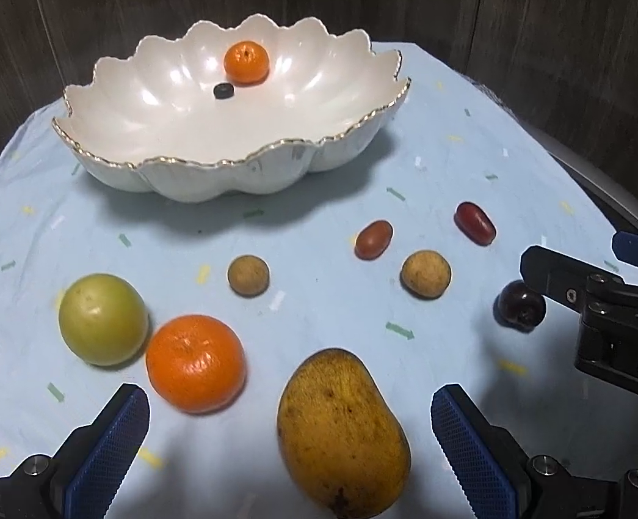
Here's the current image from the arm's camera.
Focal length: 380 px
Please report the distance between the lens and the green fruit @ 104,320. 15.2 centimetres
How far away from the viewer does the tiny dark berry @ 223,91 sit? 33.4 centimetres
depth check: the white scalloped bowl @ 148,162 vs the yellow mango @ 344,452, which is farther The white scalloped bowl
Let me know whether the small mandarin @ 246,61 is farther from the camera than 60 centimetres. No
